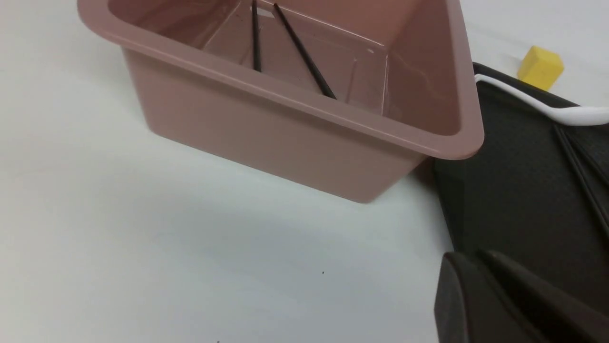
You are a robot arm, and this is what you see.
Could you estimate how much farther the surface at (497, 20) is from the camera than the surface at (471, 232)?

The gap is 11.1 in.

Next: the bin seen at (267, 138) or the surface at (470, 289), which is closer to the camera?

Going with the surface at (470, 289).

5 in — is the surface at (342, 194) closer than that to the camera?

No

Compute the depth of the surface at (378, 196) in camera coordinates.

Roughly 11.2 in.

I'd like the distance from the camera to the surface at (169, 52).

8.1 in, roughly.

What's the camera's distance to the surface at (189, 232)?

That's 9.6 in.

